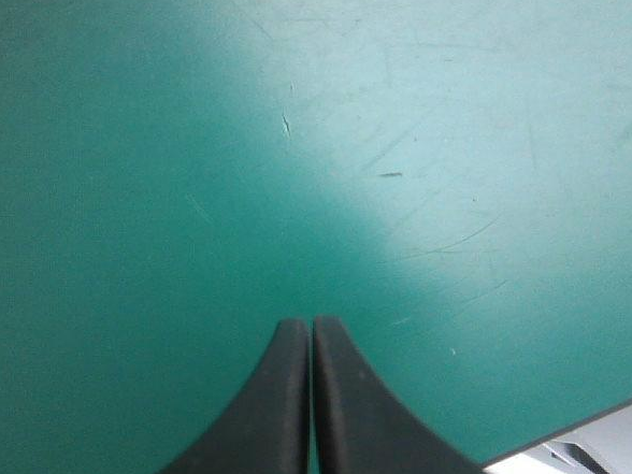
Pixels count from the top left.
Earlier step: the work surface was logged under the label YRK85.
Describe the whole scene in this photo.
A smooth green surface with scratches and small dark marks fills most of the view, with a pale glare toward the upper right. Dark gripper fingers reach in from the bottom edge. Past the surface's edge at the lower right, a whitish area with something dark on it can be seen.
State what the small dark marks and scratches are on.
They are on the green surface.
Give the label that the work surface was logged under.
The work surface was logged under the label YRK85.
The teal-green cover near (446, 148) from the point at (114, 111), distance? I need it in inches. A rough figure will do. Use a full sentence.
The segment joining the teal-green cover near (446, 148) and the point at (114, 111) has a length of 6 inches.
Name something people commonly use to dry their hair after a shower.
A towel
